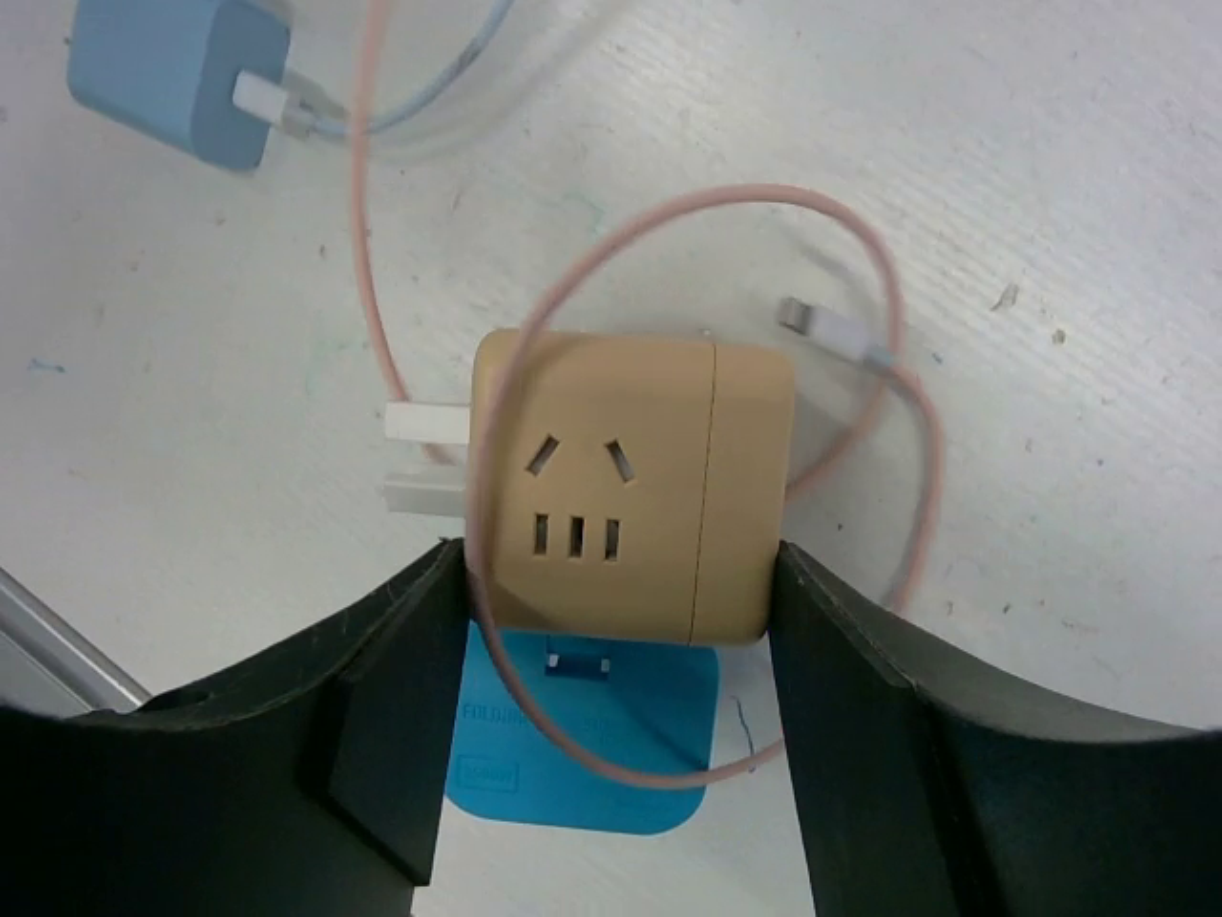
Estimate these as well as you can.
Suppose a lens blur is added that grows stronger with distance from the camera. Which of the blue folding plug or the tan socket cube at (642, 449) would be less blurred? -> the tan socket cube
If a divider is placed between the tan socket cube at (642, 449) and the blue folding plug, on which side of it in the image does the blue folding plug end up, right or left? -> left
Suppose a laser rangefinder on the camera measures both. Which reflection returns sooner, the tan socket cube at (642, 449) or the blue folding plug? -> the tan socket cube
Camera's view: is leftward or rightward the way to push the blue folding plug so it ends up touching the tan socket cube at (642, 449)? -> rightward
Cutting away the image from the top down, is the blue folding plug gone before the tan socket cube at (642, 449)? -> yes
